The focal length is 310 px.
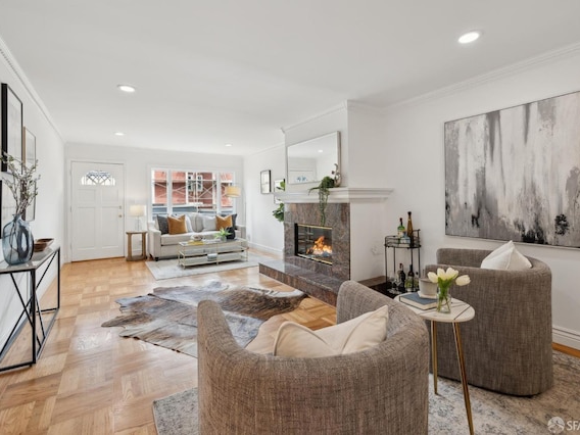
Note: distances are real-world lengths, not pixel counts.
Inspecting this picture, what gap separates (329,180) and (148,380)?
2750 mm

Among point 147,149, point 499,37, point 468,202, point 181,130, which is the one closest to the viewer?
point 499,37

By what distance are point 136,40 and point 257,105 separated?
166 centimetres

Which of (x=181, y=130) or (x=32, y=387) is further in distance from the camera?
(x=181, y=130)

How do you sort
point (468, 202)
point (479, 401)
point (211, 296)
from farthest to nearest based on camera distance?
point (211, 296) > point (468, 202) > point (479, 401)

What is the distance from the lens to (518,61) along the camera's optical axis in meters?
2.62

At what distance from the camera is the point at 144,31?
2.12 metres

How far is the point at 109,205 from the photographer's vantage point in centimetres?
627

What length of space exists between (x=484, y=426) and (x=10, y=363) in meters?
3.13

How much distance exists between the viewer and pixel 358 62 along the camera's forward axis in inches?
103

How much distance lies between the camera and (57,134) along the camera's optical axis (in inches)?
199

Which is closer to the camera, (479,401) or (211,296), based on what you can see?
(479,401)

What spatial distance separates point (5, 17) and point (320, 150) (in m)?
3.07

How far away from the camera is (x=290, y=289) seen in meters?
4.07

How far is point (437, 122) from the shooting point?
11.0ft

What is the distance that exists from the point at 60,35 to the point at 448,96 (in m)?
3.46

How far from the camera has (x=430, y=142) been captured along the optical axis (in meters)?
3.44

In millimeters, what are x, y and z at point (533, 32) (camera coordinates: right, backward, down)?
(1708, -2160, -1300)

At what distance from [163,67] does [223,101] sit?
0.94m

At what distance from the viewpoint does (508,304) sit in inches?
71.2

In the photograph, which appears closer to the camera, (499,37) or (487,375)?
(487,375)

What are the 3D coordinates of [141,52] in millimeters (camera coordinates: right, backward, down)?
(-1164, -2414, -1292)

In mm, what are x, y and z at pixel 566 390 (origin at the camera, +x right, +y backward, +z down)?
(1685, -1879, 1056)
